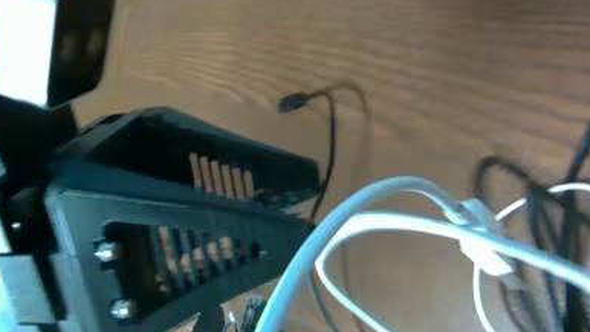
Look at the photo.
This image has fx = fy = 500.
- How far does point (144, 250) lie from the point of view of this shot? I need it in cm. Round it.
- 16 cm
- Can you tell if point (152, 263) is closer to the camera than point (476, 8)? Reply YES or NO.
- YES
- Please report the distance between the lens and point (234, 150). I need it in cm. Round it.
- 20 cm
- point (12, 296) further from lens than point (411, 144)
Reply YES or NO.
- NO
